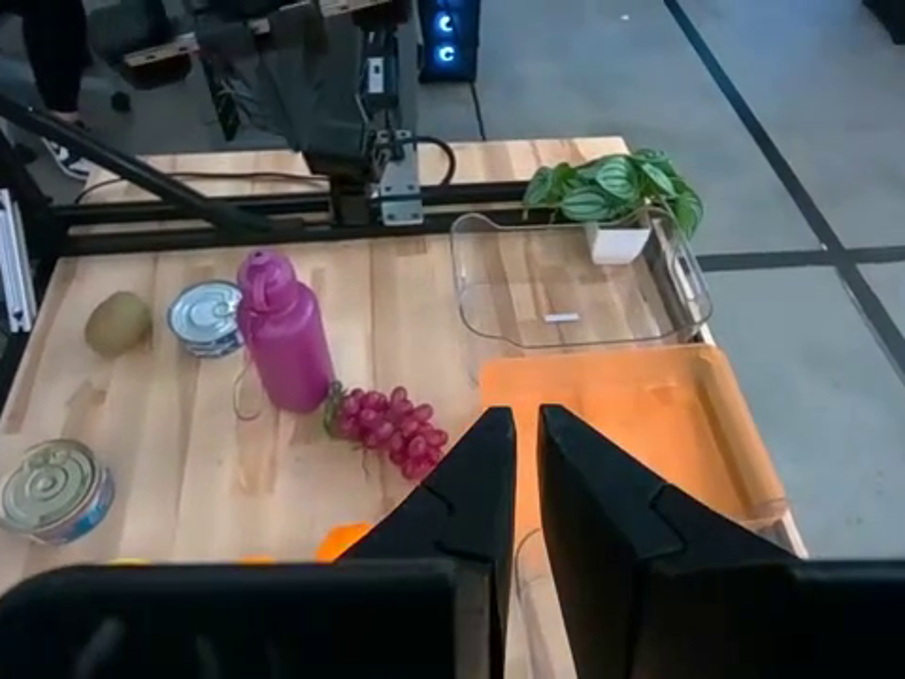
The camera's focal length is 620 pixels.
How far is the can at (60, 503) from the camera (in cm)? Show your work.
Physical size ≈ 8.6 cm
Endpoints: (21, 462), (87, 532)
Apparent size = √((87 − 21)² + (532 − 462)²) = 96 px
Distance from the camera = focal length × physical size ÷ apparent size = 620 × 8.6 ÷ 96 = 55.5 cm
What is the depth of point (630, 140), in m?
2.309
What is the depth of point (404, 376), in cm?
66.2
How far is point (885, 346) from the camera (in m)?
1.781
